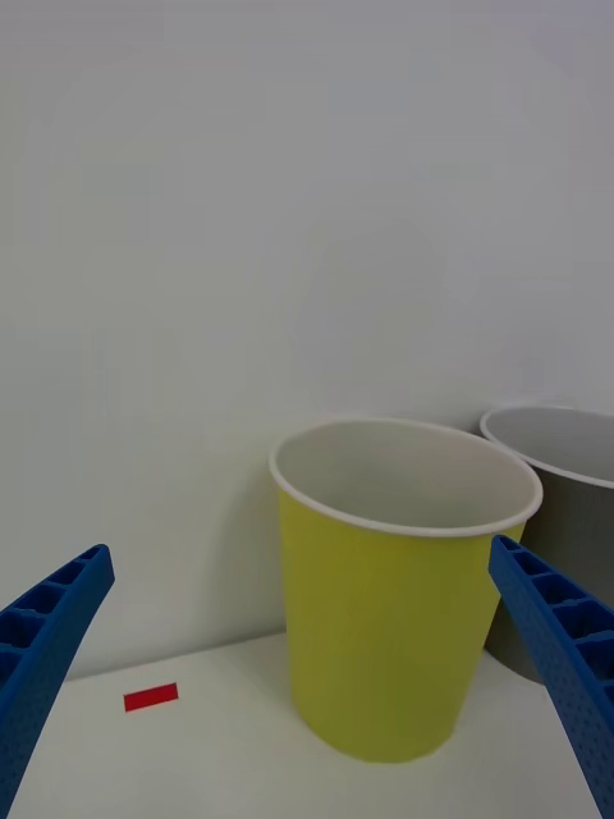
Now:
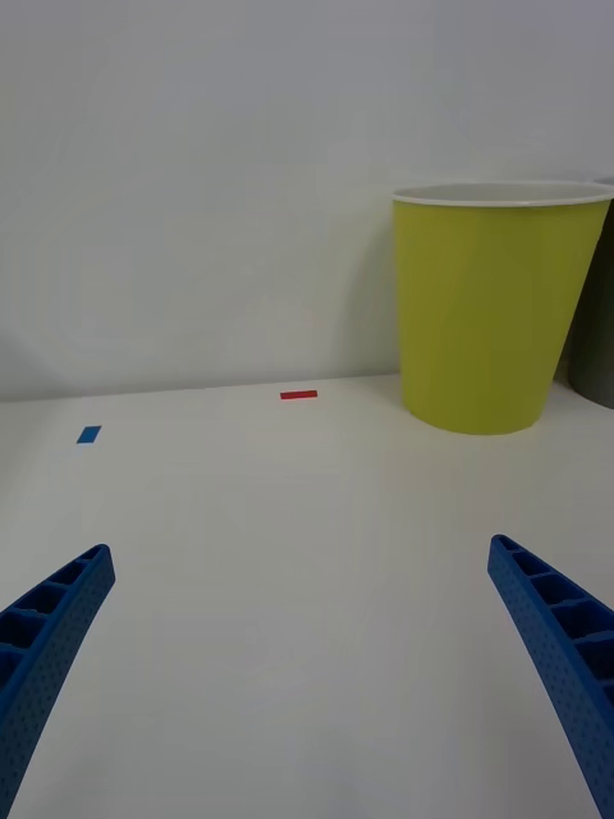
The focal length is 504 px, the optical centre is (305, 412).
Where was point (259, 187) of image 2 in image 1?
[94, 433]
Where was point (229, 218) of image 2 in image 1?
[50, 471]
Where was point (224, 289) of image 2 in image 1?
[41, 559]
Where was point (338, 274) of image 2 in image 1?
[204, 526]
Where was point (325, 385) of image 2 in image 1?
[189, 668]
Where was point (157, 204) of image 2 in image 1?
out of view
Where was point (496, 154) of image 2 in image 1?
[388, 389]
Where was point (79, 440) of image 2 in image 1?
out of view
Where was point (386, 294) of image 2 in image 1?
[266, 543]
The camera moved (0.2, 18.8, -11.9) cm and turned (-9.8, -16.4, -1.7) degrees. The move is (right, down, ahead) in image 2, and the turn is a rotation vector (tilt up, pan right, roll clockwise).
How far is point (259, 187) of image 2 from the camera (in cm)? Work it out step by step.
In image 1: (94, 433)
Lens distortion: small
With the camera's turn undone = (94, 433) rotated by (9.8, 16.4, 1.7) degrees = (249, 344)
Shift in y = 344 − 187 = 157 px
Pixels from centre = 344 − 412 = -68 px
Depth = (focal length × move down − pixels from centre × move ahead) / shift = (504 × 18.8 − (-68) × (-11.9)) / 157 = (9475.2 − 809.2) / 157 = 8666 / 157 = 55.2 cm
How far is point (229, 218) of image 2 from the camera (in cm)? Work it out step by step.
In image 1: (50, 471)
Lens distortion: small
With the camera's turn undone = (50, 471) rotated by (9.8, 16.4, 1.7) degrees = (213, 378)
Shift in y = 378 − 218 = 160 px
Pixels from centre = 378 − 412 = -34 px
Depth = (focal length × move down − pixels from centre × move ahead) / shift = (504 × 18.8 − (-34) × (-11.9)) / 160 = (9475.2 − 404.6) / 160 = 9070.6 / 160 = 56.7 cm
